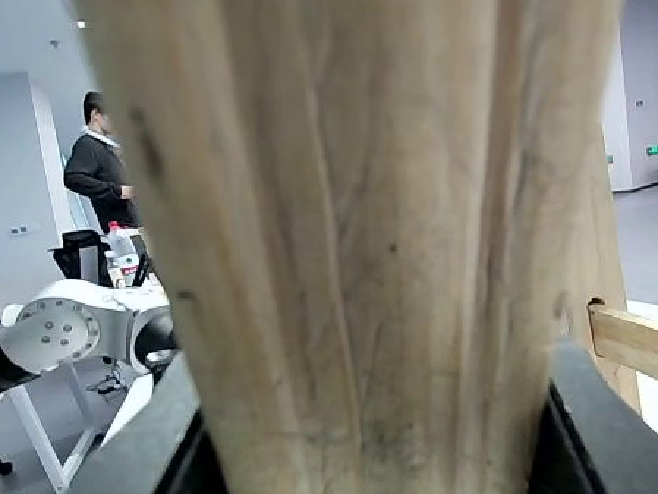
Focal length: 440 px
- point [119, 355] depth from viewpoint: 37 cm.
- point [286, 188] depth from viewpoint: 5 cm.
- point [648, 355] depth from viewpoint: 20 cm.
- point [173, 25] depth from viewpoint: 4 cm.
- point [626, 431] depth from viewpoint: 5 cm.
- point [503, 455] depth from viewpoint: 6 cm.
